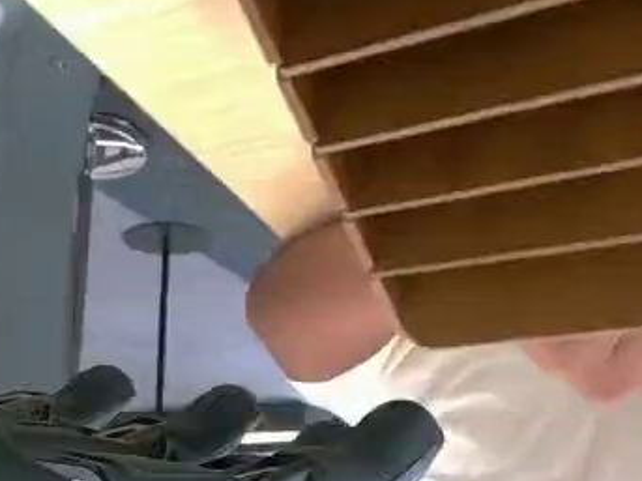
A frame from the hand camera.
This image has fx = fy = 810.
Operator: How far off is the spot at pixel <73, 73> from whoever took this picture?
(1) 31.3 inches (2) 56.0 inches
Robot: 2
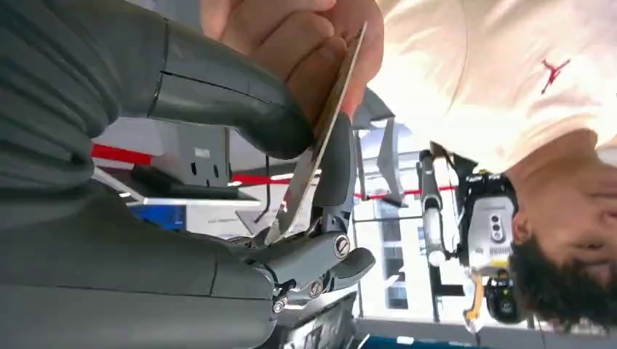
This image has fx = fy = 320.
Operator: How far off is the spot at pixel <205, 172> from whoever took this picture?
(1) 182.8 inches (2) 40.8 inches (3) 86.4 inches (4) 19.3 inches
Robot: 2
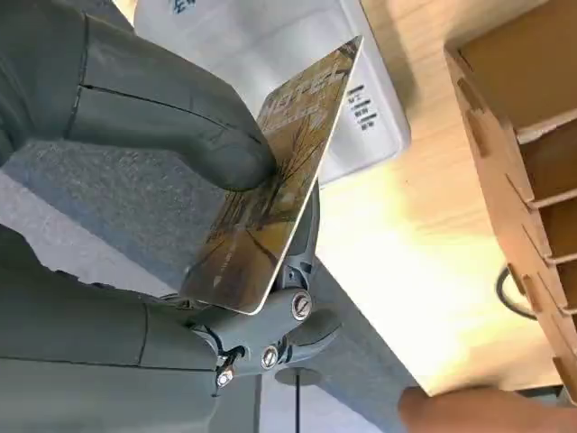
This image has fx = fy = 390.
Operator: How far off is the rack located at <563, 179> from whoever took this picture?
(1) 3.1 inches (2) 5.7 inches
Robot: 2
